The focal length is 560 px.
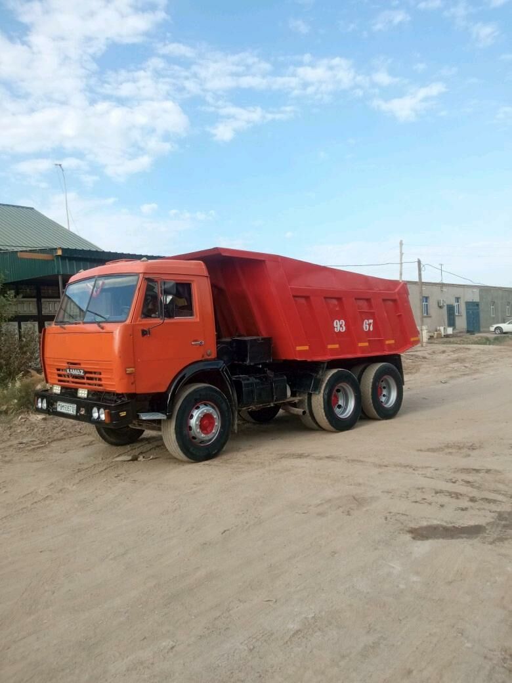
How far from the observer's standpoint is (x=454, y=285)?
46844mm

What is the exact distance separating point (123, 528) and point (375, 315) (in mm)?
6740

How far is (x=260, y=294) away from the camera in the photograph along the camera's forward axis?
8.60 meters

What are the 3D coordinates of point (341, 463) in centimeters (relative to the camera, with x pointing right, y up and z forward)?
(106, -153, 696)

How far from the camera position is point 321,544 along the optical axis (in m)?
4.44

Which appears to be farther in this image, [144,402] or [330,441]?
[330,441]

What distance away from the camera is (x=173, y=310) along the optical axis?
7.23 metres

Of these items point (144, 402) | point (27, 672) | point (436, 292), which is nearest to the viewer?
point (27, 672)

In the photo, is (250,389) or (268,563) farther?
(250,389)

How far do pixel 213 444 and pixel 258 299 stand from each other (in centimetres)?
243

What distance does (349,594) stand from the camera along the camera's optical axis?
11.9 feet

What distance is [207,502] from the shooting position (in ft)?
18.4

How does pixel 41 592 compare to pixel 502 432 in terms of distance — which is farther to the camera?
pixel 502 432

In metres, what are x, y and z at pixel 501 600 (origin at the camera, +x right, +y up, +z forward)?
(1.54, -1.62, 3.47)

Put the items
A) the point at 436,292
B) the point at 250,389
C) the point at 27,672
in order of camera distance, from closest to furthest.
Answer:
the point at 27,672 → the point at 250,389 → the point at 436,292

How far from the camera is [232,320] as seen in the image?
9.09 meters

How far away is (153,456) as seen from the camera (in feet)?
25.5

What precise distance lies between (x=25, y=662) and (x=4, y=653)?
19 centimetres

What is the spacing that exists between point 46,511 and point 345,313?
590cm

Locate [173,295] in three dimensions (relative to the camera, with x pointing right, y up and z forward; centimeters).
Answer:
(-108, 60, 725)

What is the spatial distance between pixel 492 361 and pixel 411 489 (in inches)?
736

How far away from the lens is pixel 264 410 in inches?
408

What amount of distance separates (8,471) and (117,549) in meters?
3.33
